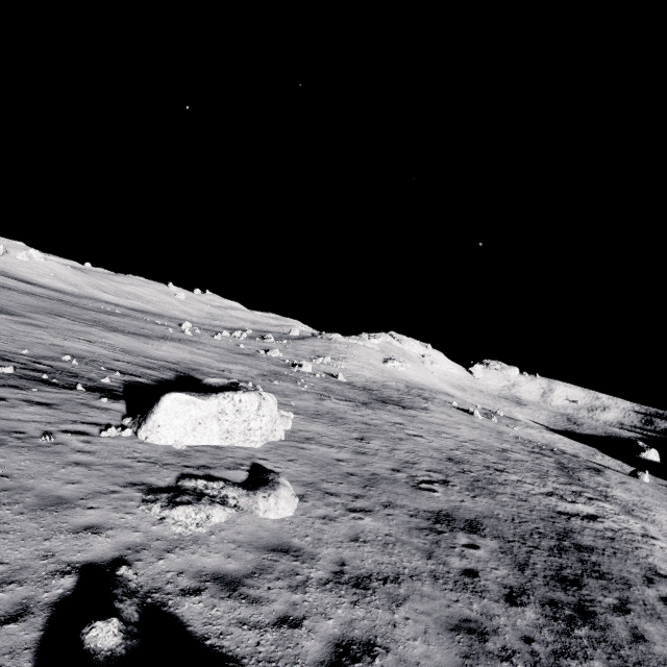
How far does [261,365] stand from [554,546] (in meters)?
34.9

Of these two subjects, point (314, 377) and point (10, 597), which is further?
point (314, 377)

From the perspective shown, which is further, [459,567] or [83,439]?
[83,439]

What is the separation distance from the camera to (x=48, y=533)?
6.03 meters

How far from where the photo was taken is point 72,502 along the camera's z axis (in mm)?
7008

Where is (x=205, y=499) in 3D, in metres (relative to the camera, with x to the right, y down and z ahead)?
(-3.19, 4.15, 8.33)

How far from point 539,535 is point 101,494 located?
51.1ft

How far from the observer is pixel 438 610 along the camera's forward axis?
718cm

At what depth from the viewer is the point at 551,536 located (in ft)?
45.5

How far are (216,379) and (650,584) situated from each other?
2023 cm

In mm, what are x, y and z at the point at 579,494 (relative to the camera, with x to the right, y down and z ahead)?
(16259, 10622, 22000)

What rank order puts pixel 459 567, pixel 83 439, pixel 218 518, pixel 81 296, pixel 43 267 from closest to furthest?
1. pixel 218 518
2. pixel 459 567
3. pixel 83 439
4. pixel 81 296
5. pixel 43 267

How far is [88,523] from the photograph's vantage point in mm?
6555

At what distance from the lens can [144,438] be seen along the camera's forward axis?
1104cm

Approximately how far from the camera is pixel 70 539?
19.8 feet

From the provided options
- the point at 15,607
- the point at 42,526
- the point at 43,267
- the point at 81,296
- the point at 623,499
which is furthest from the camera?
the point at 43,267

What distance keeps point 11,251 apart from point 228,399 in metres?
101

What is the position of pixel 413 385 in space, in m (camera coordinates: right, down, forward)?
(18.66, 12.08, 78.06)

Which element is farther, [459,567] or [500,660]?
[459,567]

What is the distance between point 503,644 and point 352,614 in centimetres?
323

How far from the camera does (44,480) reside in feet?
24.4

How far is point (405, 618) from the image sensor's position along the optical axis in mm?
6641

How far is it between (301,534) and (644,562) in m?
15.4
